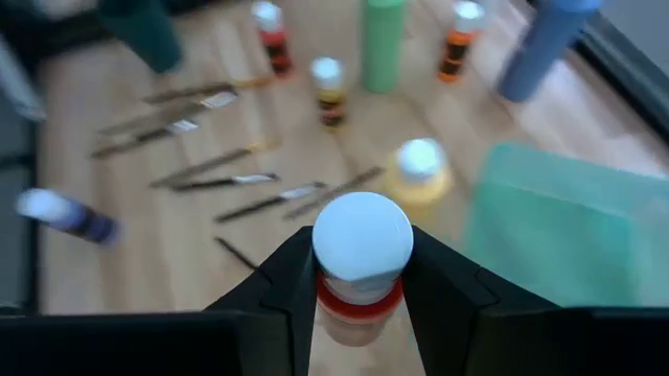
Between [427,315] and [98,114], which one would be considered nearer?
[427,315]

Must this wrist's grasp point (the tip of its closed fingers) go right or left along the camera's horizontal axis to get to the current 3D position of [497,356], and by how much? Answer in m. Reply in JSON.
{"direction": "right", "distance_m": 0.017}

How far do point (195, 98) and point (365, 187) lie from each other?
0.892 ft

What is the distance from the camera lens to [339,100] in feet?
1.26

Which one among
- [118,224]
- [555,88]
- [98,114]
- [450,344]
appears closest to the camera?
[450,344]

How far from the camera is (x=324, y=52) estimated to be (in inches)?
19.41

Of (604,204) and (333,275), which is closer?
(333,275)

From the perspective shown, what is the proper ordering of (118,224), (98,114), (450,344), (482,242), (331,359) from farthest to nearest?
1. (98,114)
2. (118,224)
3. (482,242)
4. (331,359)
5. (450,344)

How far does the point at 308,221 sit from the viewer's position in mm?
390

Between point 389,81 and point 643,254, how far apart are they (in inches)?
13.22

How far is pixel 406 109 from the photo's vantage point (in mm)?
443

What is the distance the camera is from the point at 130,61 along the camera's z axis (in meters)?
0.52

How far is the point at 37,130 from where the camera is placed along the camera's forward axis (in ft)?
1.55

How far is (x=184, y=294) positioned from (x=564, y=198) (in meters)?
0.43

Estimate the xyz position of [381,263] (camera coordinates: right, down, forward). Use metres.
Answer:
(0.012, 0.020, 0.087)

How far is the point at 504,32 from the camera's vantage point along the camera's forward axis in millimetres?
484

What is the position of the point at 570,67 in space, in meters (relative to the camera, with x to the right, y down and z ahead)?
(0.319, -0.161, 0.451)

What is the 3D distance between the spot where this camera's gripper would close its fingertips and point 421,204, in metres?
0.15

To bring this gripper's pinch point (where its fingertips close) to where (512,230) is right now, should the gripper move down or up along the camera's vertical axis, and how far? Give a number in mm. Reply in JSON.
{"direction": "down", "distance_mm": 29}

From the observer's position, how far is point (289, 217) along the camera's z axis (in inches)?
15.48

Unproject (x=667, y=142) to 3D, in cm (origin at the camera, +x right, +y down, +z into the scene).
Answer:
(39.2, -5.2, 39.4)

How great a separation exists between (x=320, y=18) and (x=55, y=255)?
0.48 meters

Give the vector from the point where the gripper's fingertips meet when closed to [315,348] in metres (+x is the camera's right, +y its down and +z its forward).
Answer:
(-0.028, 0.142, 0.227)

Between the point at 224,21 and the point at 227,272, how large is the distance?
397 mm

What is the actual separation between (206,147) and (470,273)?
1.381 ft

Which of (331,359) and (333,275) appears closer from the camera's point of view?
(333,275)

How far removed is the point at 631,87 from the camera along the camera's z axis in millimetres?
413
